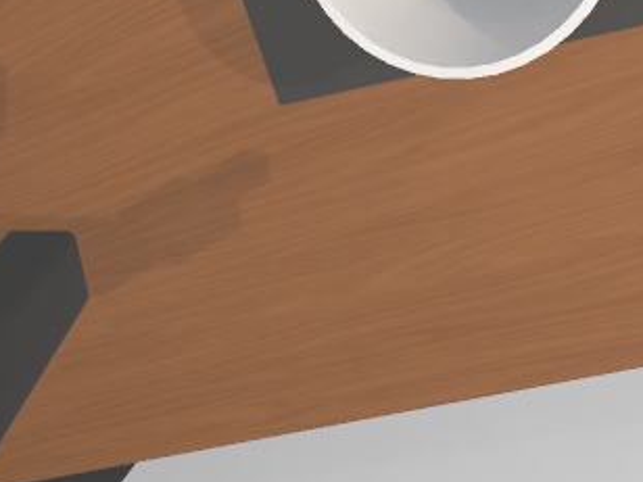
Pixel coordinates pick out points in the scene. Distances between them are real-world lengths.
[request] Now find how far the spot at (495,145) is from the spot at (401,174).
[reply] 4.3 centimetres
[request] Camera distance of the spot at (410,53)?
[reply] 18.7 centimetres
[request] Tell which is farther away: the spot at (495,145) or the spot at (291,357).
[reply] the spot at (291,357)
